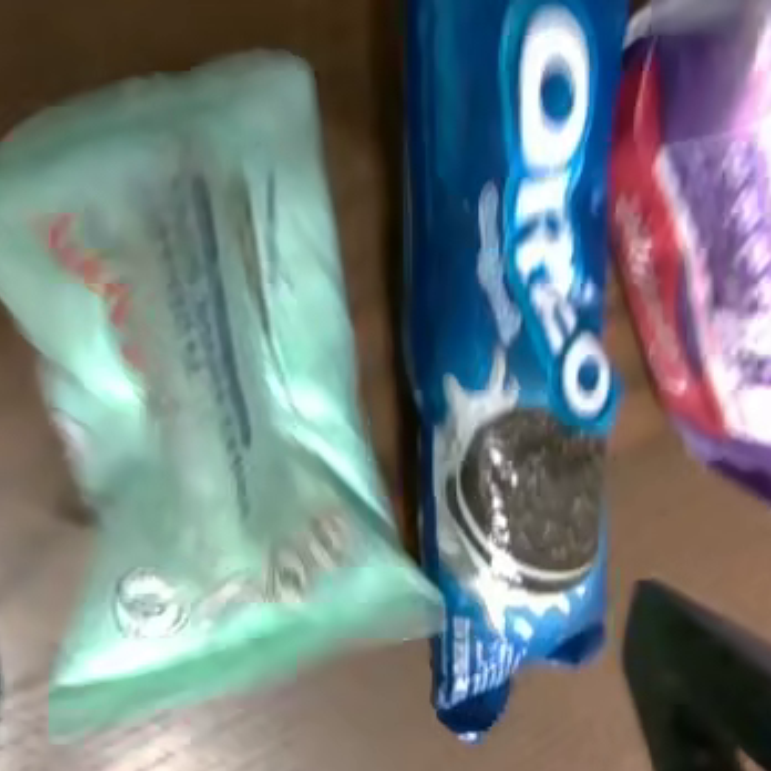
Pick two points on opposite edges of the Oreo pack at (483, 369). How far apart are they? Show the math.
Physical size ≈ 4.6 cm
Edge pixels: (406, 368), (614, 372)
Apparent size = √((614 − 406)² + (372 − 368)²) = 208 px
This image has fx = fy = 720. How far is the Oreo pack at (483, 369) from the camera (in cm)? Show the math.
Depth = focal length × physical size ÷ apparent size = 720 × 4.6 ÷ 208 = 15.9 cm
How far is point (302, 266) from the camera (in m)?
0.139
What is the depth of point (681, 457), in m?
0.211
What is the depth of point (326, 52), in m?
0.159
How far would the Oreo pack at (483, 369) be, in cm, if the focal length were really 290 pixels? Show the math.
Depth = focal length × physical size ÷ apparent size = 290 × 4.6 ÷ 208 = 6.4 cm
